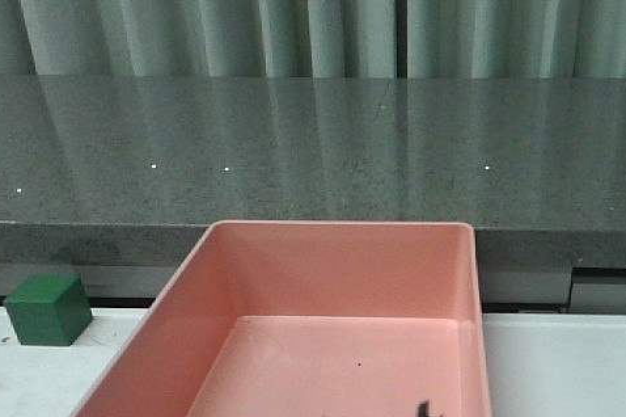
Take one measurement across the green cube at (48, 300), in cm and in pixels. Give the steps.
Physical span ~ 6.7 cm
Opposite edges: (48, 274), (48, 345)
Span in pixels = 345 - 274 = 71 px
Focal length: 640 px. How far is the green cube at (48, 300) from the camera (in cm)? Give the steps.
Depth = focal length * physical span / span in pixels = 640 * 6.7 / 71 = 60.4 cm
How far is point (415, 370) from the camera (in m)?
0.562
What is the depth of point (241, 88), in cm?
105.5
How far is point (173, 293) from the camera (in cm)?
49.6
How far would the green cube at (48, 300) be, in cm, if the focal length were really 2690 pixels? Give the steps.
Depth = focal length * physical span / span in pixels = 2690 * 6.7 / 71 = 253.8 cm
